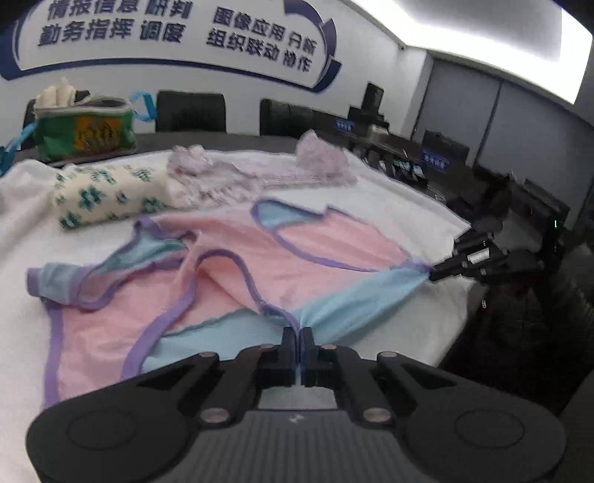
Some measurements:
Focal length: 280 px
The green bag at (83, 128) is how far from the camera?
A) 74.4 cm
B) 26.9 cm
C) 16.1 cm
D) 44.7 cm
D) 44.7 cm

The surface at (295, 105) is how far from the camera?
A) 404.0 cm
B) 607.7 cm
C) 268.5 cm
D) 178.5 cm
D) 178.5 cm

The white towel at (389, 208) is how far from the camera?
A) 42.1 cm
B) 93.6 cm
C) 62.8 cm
C) 62.8 cm

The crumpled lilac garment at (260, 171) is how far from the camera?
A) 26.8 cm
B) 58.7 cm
B) 58.7 cm

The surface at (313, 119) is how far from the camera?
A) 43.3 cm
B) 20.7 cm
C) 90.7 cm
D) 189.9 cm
D) 189.9 cm

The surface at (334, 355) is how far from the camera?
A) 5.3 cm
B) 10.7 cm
B) 10.7 cm

